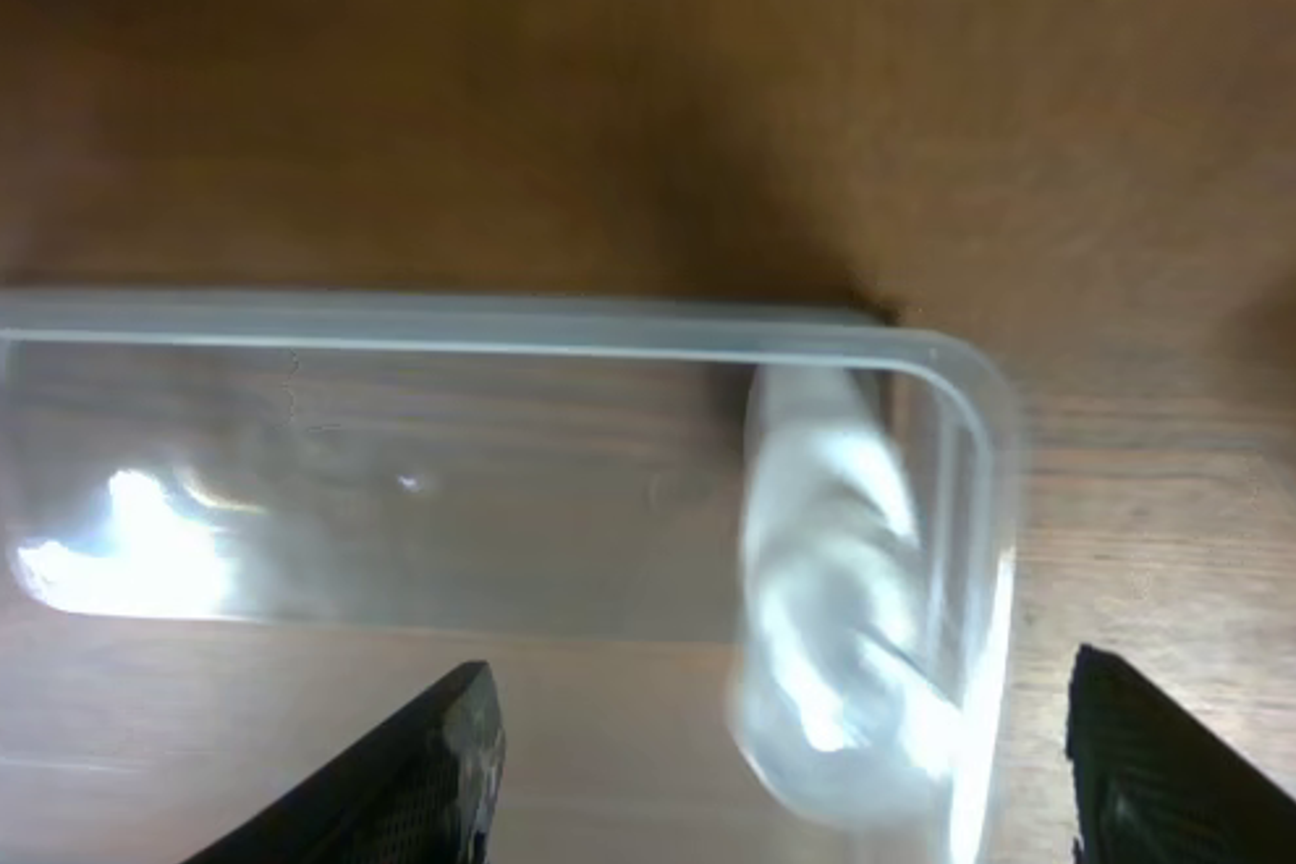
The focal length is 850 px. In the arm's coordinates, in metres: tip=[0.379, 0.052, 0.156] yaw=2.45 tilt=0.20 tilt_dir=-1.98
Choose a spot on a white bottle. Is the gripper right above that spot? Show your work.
White bottle: pixel (823, 582)
Going straight down, the gripper lands at: (770, 525)
Gap right in the picture ≈ 0.009 m
Gap up in the picture ≈ -0.007 m
Picture right, in the arm's axes = (cos(yaw), sin(yaw)) = (cos(2.45), sin(2.45)) = (-0.770, 0.638)
Picture up, in the arm's axes = (-sin(yaw), cos(yaw)) = (-0.638, -0.770)
Move = gap right · picture right + gap up · picture up = 0.009 · (-0.770, 0.638) + (-0.007) · (-0.638, -0.770) = (-0.002, 0.011) m
New position = tip + move = (0.379, 0.052) + (-0.002, 0.011) = (0.377, 0.063) m
Length of the move = √((-0.002)² + 0.011²) = 0.011 m
Lined up (within 0.02 m)? 0.011 < 0.02, so yes
